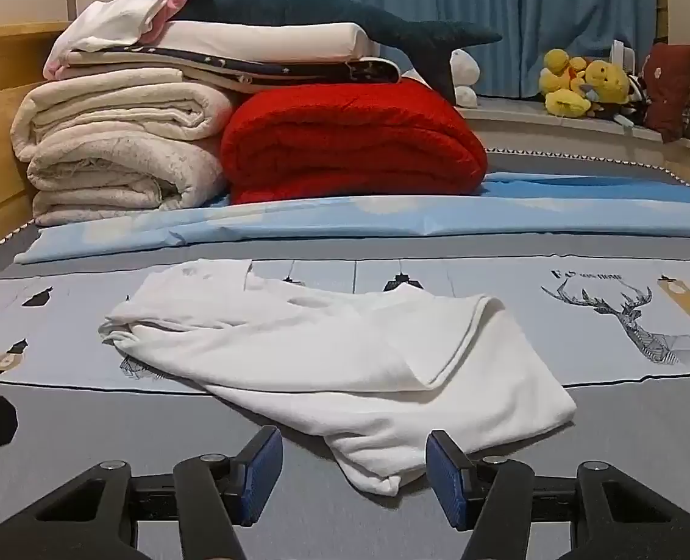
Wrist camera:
1. Please identify which of the point at 297,32 and the point at 675,53 is nearest the camera. Answer in JSON.
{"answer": "point at 297,32"}
2. In the actual world, the point at 235,45 is how far from the point at 36,195? (Unit: cm) Answer in JSON.
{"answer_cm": 71.0}
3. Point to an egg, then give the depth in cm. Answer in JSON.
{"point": null, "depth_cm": null}
4. Locate any garment with one point. Answer in JSON.
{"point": [334, 349]}
